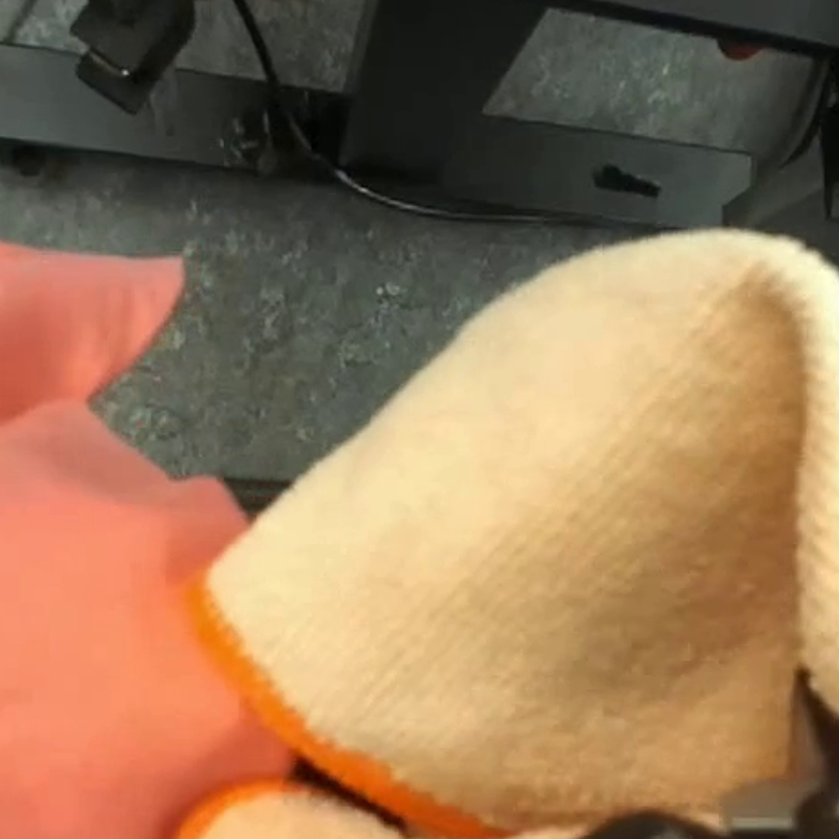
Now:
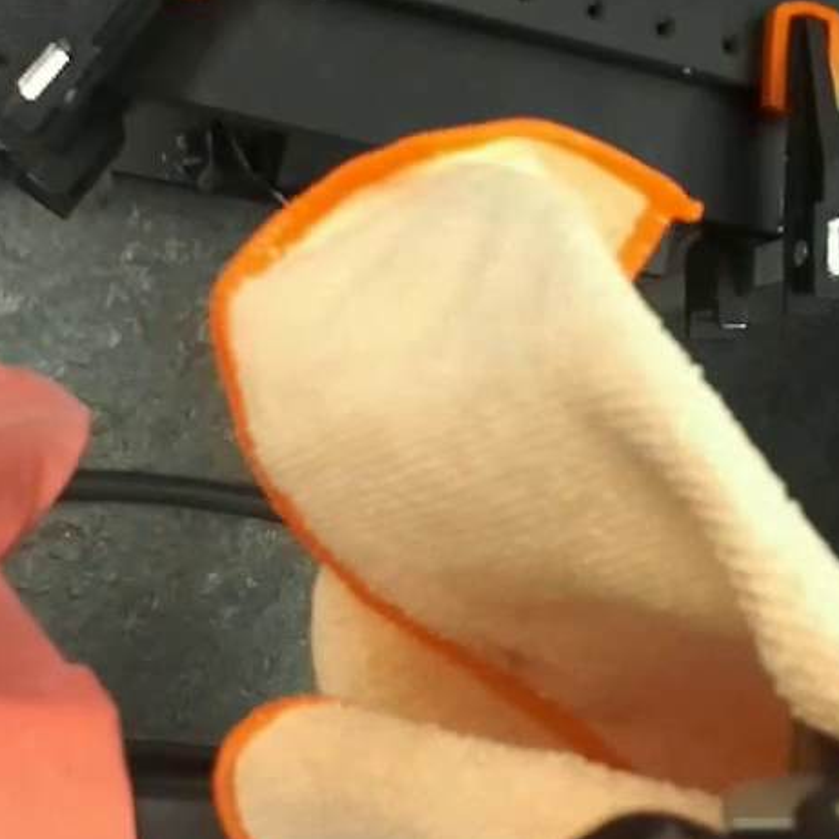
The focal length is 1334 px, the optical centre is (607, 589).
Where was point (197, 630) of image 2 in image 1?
hidden
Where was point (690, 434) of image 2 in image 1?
moved
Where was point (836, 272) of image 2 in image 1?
out of view
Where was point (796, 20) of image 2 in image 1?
out of view
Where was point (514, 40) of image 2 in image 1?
out of view
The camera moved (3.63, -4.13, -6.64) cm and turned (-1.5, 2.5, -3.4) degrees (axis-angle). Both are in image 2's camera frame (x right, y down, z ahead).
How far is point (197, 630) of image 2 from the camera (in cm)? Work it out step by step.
Same point in image 1: hidden, so can't triangulate
Estimated depth ~ 119.4 cm
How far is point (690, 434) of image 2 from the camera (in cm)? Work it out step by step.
Same point in image 1: it moved, so can't triangulate
Estimated depth ~ 14.6 cm
